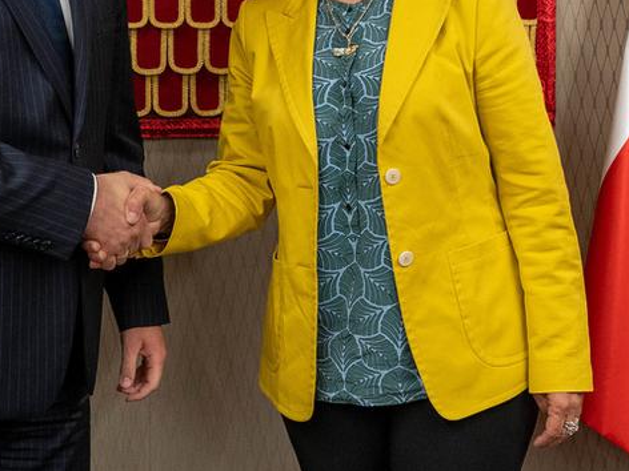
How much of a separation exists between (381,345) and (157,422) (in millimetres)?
586

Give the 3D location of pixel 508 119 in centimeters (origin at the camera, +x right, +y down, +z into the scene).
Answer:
(23, -14, 154)

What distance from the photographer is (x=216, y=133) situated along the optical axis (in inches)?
75.2

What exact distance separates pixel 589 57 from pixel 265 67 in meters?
0.65

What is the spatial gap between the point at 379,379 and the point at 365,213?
0.66 feet

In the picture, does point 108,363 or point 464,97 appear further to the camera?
point 108,363

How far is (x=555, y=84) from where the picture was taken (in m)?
2.00

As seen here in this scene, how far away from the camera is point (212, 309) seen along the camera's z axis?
1983 millimetres

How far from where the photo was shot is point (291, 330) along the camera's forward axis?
1.57 m

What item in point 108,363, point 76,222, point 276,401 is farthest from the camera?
point 108,363

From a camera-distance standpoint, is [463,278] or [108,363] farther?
[108,363]

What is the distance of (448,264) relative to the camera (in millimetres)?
1535

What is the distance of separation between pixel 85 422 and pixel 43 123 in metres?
0.39

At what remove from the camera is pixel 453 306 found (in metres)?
1.53

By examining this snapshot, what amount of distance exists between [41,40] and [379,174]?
0.44 metres

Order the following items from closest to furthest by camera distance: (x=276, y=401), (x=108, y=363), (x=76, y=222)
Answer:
(x=76, y=222) < (x=276, y=401) < (x=108, y=363)

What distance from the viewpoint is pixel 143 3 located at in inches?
73.3

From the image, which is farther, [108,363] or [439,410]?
[108,363]

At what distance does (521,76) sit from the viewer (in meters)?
1.54

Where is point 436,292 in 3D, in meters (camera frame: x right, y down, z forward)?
(0.14, 0.07, 1.53)

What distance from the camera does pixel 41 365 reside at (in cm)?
142

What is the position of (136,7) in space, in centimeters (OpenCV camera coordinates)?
(-27, -35, 186)

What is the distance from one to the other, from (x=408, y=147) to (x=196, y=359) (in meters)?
0.64
